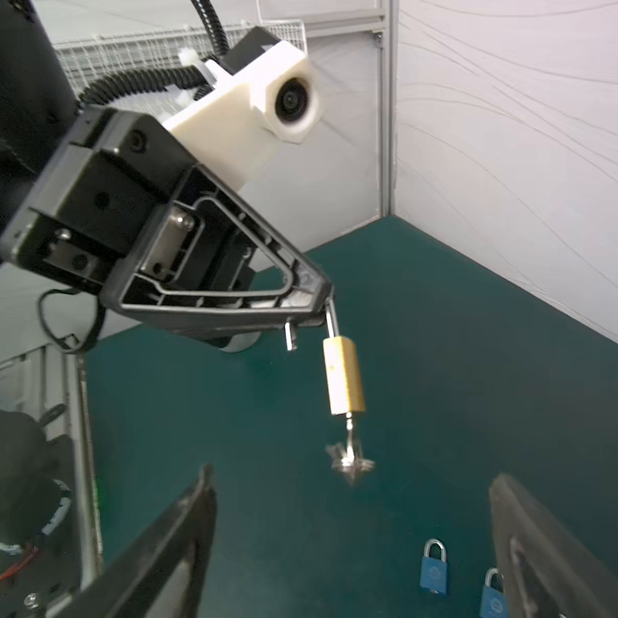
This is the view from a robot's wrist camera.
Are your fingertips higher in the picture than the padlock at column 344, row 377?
no
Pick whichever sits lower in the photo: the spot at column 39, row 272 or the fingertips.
the fingertips
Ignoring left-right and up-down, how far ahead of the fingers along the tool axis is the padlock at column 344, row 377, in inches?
1 inch
